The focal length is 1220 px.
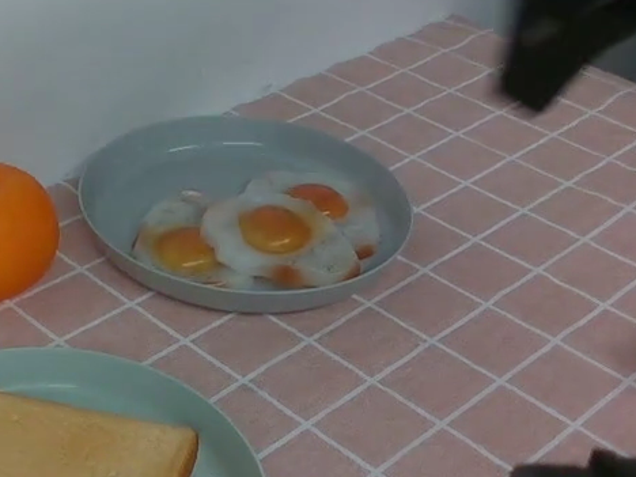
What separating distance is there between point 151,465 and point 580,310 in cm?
28.9

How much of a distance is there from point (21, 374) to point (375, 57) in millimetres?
497

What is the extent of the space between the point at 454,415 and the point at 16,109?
28.7 cm

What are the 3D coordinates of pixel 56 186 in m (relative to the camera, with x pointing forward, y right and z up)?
(0.727, -0.156, 0.031)

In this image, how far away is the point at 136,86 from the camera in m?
0.739

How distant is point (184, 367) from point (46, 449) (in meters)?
0.115

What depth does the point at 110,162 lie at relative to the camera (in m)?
0.742

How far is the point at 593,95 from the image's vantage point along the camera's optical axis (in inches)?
37.60

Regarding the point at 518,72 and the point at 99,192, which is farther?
the point at 99,192

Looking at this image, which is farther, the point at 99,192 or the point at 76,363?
the point at 99,192

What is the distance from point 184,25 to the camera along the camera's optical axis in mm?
749

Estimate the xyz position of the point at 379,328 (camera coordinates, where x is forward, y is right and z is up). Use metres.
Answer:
(0.664, 0.032, -0.048)

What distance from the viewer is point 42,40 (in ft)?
2.169

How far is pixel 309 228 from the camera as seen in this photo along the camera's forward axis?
69.8 centimetres

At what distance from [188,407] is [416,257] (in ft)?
0.714

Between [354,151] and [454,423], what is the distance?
0.217 metres

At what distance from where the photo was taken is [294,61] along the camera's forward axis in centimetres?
85.2

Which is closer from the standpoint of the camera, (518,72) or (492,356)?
(518,72)

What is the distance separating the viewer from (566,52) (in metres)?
0.466

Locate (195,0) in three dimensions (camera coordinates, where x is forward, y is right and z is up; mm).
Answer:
(745, -74, 145)

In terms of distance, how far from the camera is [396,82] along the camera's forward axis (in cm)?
94.0
